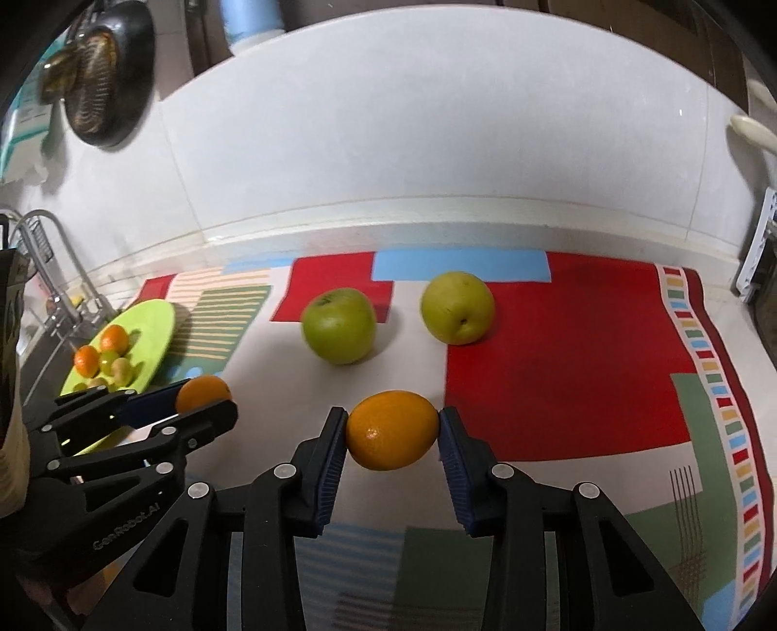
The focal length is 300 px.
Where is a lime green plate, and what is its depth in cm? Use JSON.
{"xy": [149, 323], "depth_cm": 26.4}
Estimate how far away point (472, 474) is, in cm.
7.7
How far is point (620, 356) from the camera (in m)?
0.170
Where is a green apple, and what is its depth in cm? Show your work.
Position in the image: (457, 303)
Edges: (420, 308), (494, 308)
Span in pixels = 494 − 420 = 74 px
Physical span ≈ 4.7 cm
Depth = focal length × physical span / span in pixels = 300 × 4.7 / 74 = 19.1 cm
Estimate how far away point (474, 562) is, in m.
0.105
